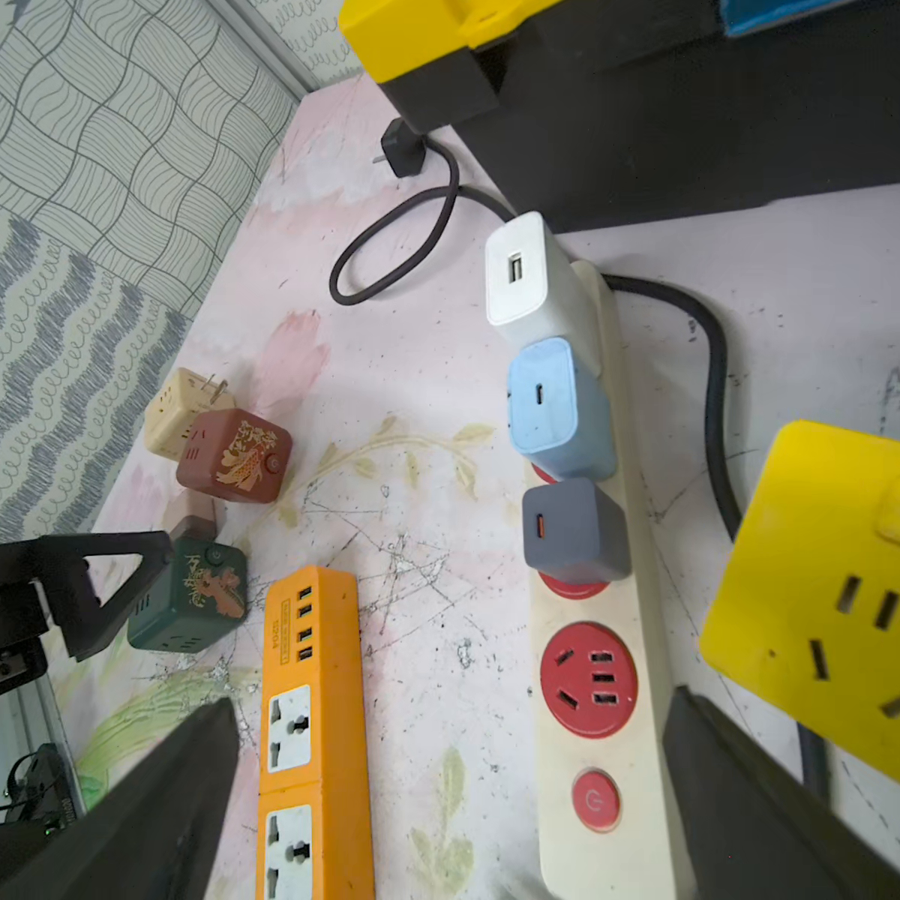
**Looking at the red-brown cube plug @ (238,448), how wide is it? [inches]**
2.9

